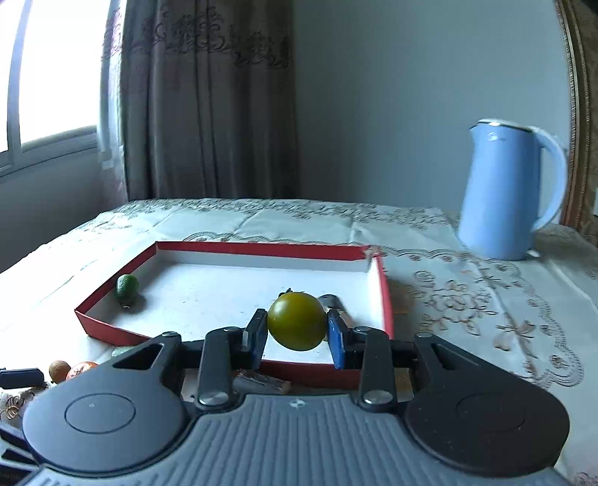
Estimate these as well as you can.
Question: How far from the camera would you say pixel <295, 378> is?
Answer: 191mm

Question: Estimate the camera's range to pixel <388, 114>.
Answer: 1021mm

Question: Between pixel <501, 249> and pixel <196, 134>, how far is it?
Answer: 972mm

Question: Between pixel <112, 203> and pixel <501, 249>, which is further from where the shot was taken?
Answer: pixel <112, 203>

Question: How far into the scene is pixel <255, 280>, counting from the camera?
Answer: 342mm

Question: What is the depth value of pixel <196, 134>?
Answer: 903mm

